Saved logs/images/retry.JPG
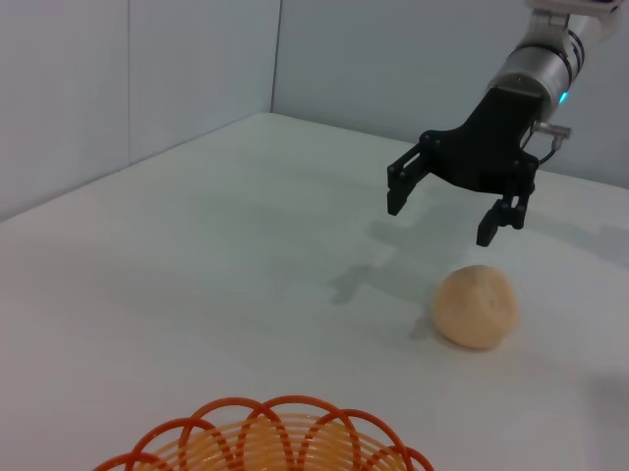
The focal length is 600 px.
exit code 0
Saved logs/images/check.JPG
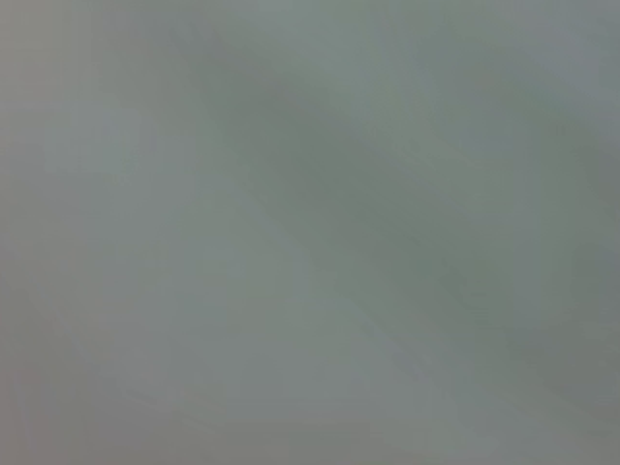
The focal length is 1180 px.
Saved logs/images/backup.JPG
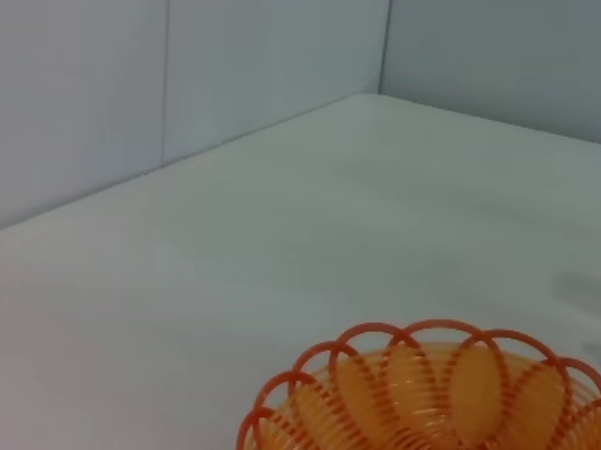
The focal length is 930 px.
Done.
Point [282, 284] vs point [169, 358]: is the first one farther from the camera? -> Yes
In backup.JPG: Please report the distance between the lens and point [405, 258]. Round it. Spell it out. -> Sixty-one centimetres
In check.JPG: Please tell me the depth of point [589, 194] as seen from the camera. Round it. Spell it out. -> Fifty-eight centimetres
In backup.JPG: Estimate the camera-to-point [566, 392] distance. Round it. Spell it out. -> Thirty-nine centimetres
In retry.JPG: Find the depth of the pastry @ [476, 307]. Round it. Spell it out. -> Forty-three centimetres
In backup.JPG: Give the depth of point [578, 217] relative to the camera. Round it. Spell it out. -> Seventy-one centimetres
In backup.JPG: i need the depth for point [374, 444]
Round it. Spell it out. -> Thirty-eight centimetres
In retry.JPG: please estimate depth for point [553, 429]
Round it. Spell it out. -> Thirty-eight centimetres
